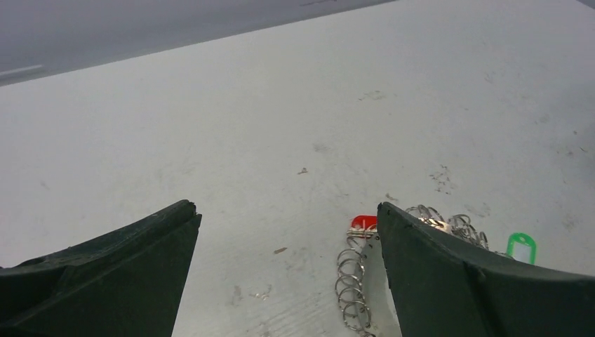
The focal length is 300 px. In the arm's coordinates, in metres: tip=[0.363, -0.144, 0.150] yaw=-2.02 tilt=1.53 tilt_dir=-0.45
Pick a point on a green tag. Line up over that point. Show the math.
Green tag: pixel (521, 249)
Where the gripper would land: (284, 288)
Offset right in the picture ≈ 0.225 m
Offset up in the picture ≈ 0.038 m
Picture right, in the arm's axes = (cos(yaw), sin(yaw)) = (cos(-2.02), sin(-2.02)) = (-0.434, -0.901)
Picture up, in the arm's axes = (-sin(yaw), cos(yaw)) = (0.901, -0.434)
Move = offset right × picture right + offset up × picture up = 0.225 × (-0.434, -0.901) + 0.038 × (0.901, -0.434) = (-0.063, -0.219) m
New position = tip + move = (0.363, -0.144) + (-0.063, -0.219) = (0.300, -0.363) m
Length of the move = √((-0.063)² + (-0.219)²) = 0.228 m
Already lined up (within 0.02 m)? 0.228 ≥ 0.02, so no
